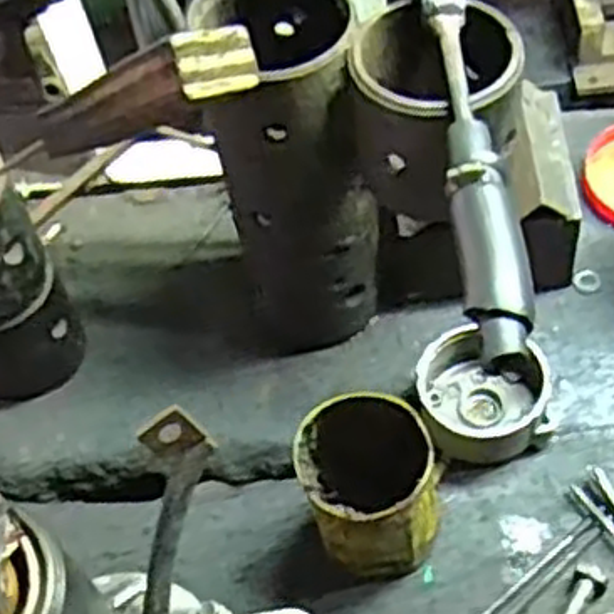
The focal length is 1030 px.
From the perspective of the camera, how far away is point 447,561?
61.4 cm

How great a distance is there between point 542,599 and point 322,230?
254 mm

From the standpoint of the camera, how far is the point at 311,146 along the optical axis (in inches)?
22.56

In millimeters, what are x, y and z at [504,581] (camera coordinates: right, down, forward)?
(117, 162, 591)

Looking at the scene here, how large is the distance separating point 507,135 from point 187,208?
0.980 ft

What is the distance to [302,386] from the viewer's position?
68.8 cm

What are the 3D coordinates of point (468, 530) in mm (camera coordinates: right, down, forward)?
(99, 137, 620)

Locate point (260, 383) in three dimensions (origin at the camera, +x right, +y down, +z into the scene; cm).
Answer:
(-3.0, 5.1, 69.5)

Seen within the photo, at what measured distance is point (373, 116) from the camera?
0.538 meters

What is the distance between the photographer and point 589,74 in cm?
97.0

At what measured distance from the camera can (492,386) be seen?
0.658 m

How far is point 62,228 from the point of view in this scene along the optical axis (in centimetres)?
77.5

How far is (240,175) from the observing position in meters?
0.609

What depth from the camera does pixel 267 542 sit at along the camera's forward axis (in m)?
0.630
